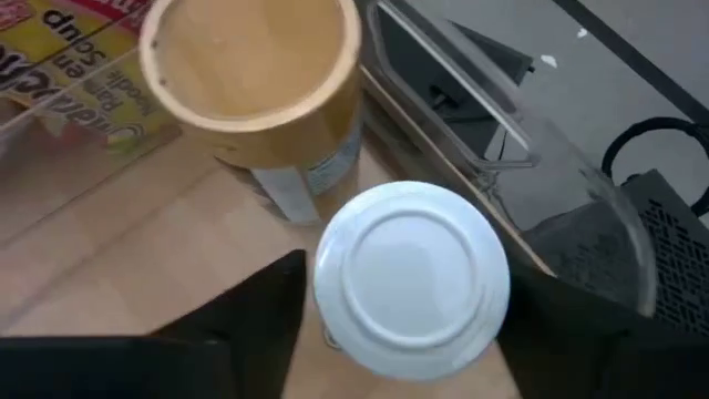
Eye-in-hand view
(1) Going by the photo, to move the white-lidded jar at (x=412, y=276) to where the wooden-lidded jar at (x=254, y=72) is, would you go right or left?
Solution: Left.
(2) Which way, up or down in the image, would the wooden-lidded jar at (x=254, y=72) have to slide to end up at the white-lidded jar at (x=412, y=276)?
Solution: Down.
